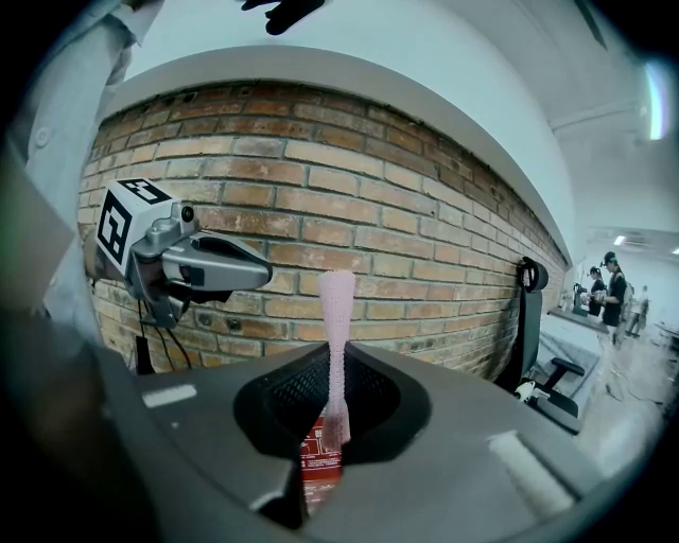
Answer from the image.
camera to the wall at [404, 233] distance pls -> 401 mm
camera to pixel [337, 356] distance pls -> 90 mm
camera to the cloth at [336, 308] distance pls -> 100 mm
camera to pixel [256, 301] distance pls -> 335 mm
camera to pixel [431, 239] distance pls -> 420 mm
